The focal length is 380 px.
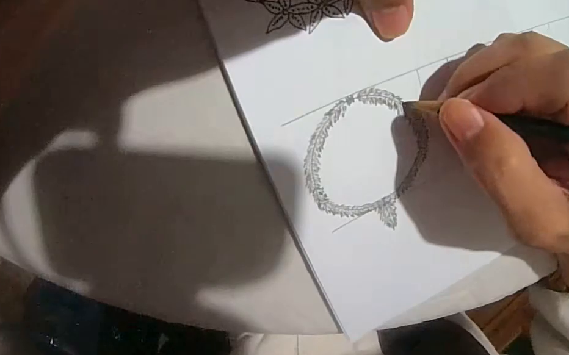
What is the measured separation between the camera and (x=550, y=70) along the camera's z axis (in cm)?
9.2

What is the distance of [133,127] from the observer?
0.429 ft

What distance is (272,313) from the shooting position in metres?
0.183

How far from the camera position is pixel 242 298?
0.175 meters

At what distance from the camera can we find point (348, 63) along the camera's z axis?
13.9 cm

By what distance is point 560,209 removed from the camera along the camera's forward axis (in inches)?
4.51

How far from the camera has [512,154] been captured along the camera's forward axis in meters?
0.112

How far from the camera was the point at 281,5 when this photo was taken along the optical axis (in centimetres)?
12.3

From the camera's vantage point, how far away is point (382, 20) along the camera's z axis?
13.0 centimetres
